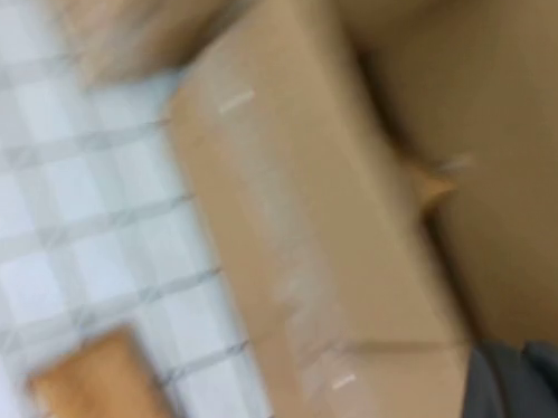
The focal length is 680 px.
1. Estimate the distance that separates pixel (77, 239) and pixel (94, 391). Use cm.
~8.3 cm.
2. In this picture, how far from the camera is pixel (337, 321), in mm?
~305 mm.
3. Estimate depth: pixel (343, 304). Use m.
~0.296 m.
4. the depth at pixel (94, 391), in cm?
~34.4 cm.
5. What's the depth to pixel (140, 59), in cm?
~37.3 cm.
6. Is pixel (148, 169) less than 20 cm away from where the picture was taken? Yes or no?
No.
